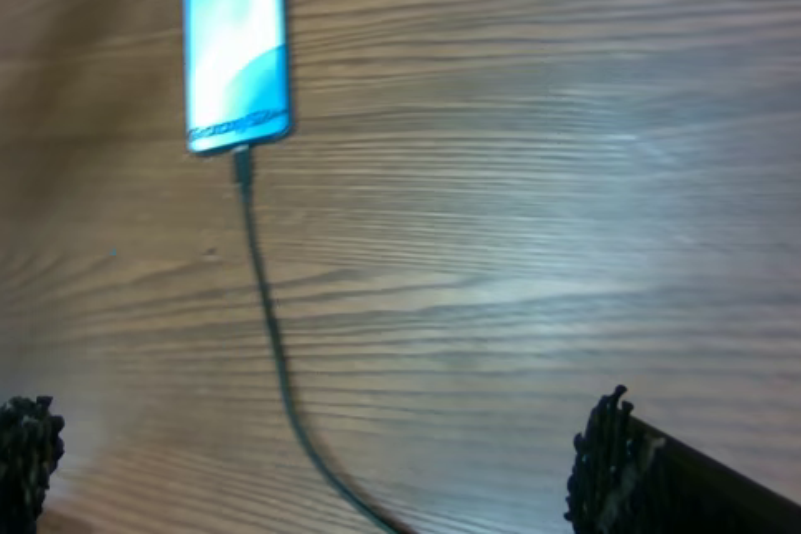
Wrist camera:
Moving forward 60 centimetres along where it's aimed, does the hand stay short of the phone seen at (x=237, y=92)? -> No
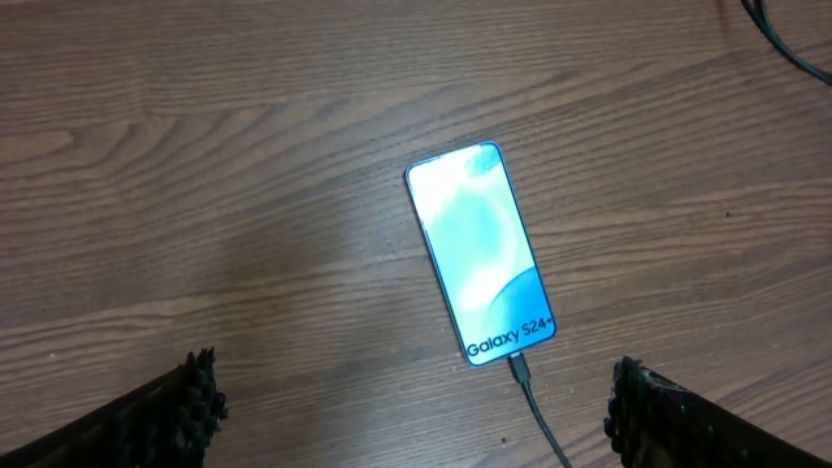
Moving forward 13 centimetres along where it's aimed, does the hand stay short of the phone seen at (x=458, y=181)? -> Yes
